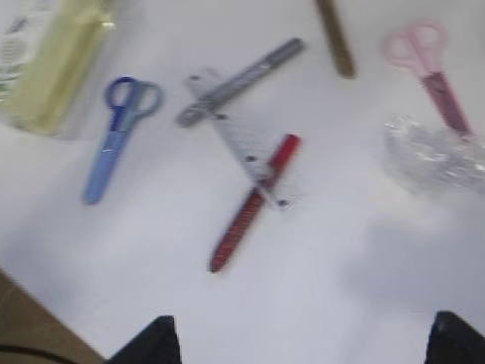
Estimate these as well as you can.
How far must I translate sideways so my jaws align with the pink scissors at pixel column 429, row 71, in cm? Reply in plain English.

Centering the tool tip on the pink scissors at pixel column 429, row 71 calls for a sideways translation of 11.7 cm to the right.

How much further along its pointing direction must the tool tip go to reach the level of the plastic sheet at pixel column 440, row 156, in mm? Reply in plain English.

Along where the gripper points, the separation between its tips and the plastic sheet at pixel column 440, row 156 is 283 mm.

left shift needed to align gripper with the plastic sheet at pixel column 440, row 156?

no

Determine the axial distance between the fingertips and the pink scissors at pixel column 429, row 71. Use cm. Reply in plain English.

Only counting the approach direction, the pink scissors at pixel column 429, row 71 is forward of the fingertip plane by 33.9 cm.

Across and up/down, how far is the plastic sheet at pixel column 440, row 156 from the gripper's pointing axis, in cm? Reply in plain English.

The alignment correction needed for the plastic sheet at pixel column 440, row 156 in the gripper frame is 11.7 cm to the right and 4.3 cm down.

